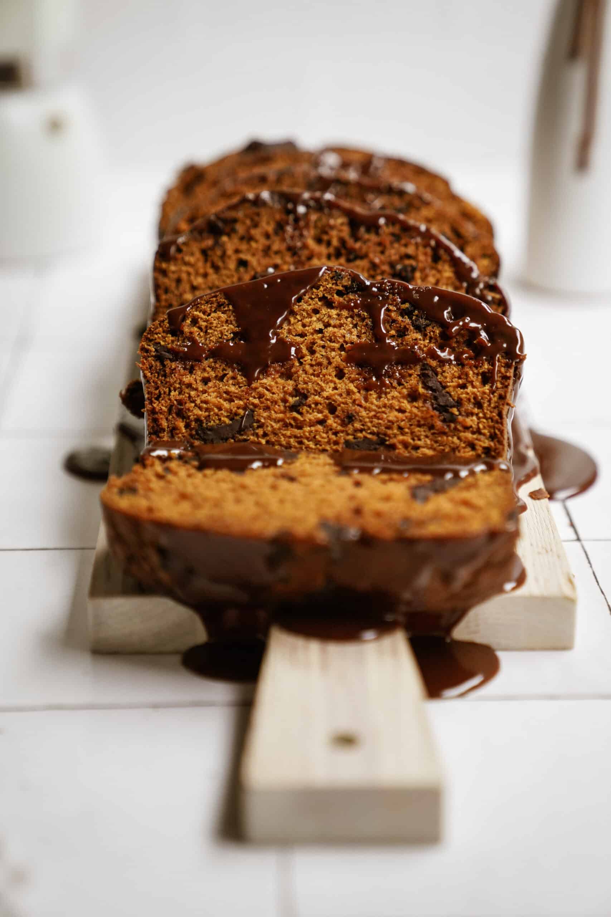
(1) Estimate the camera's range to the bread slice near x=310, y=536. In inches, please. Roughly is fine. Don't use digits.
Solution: Fifteen inches.
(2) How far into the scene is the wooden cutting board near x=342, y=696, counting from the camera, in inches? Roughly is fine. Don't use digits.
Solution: Fifteen inches.
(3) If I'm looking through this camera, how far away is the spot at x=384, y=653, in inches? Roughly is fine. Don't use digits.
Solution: Sixteen inches.
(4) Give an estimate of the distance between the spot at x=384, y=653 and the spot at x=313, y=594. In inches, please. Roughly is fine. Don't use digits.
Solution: One inch.
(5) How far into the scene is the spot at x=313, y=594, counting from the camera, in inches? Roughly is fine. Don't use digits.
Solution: Sixteen inches.
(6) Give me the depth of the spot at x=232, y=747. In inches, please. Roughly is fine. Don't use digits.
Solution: Sixteen inches.
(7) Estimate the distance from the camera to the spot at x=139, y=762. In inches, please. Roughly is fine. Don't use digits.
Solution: Fifteen inches.
